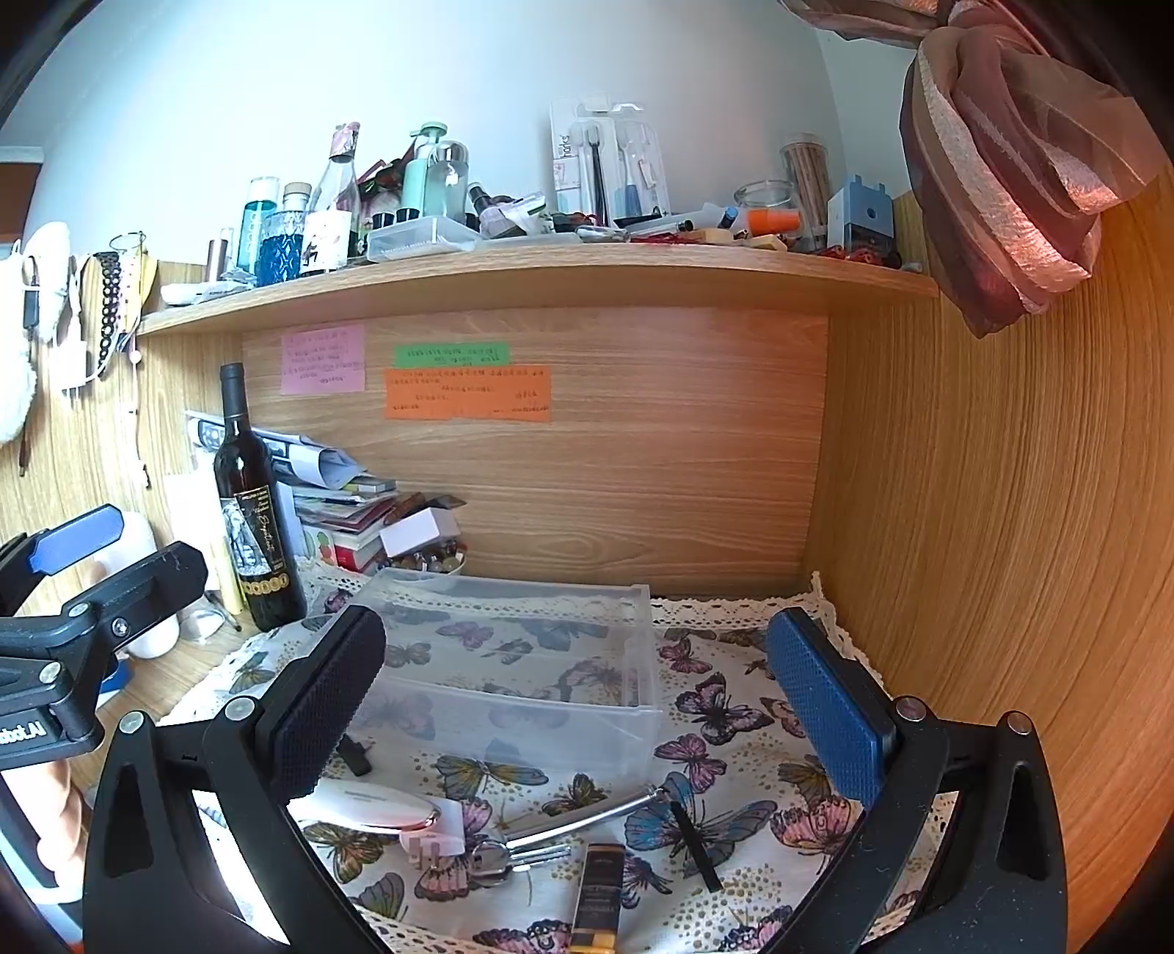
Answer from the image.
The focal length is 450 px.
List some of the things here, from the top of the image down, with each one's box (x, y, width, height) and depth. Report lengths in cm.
- blue glass bottle: [255, 182, 56, 105]; 30.9 cm
- clear plastic box: [366, 216, 114, 47]; 24.3 cm
- dark wine bottle: [214, 363, 93, 267]; 38.9 cm
- orange sticky note: [384, 365, 167, 57]; 50.4 cm
- white small box: [380, 508, 80, 49]; 48.3 cm
- clear plastic box: [351, 569, 310, 215]; 37.4 cm
- black pencil: [669, 801, 54, 92]; 19.2 cm

